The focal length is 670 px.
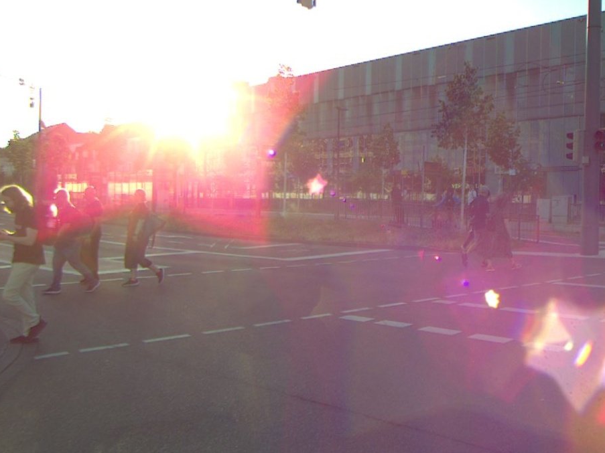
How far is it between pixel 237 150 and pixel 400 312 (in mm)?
53629

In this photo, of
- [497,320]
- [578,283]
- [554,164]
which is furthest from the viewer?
[554,164]

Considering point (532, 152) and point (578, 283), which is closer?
point (578, 283)

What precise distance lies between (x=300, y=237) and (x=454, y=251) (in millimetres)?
6755

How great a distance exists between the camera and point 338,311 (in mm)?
9112

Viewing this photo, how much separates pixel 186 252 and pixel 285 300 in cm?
899

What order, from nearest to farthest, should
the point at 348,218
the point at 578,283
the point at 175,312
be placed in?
the point at 175,312 → the point at 578,283 → the point at 348,218

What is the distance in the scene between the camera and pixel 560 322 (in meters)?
7.83

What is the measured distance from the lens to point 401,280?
12.2 meters

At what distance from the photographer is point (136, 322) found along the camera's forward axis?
8.63 meters

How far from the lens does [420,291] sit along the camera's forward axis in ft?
34.9

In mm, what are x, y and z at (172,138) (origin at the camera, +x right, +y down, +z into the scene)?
(-6813, -4549, 36134)

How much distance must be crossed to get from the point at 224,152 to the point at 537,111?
94.7 feet

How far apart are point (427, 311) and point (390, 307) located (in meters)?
0.60

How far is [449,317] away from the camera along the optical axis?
834cm

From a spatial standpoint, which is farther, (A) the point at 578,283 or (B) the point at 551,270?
(B) the point at 551,270

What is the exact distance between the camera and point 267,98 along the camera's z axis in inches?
1113

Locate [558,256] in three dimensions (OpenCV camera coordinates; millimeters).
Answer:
(6197, 711, 15586)

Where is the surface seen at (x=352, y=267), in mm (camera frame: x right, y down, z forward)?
(1090, 851, 14253)

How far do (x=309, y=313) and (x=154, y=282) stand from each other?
445cm

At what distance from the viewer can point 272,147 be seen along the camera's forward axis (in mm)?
32748

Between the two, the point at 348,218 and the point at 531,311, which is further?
the point at 348,218

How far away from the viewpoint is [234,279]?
1269 cm
